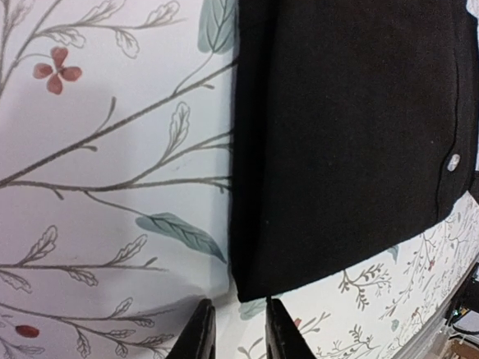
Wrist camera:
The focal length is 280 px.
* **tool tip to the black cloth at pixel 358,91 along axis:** 5 centimetres
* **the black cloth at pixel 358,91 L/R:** Right
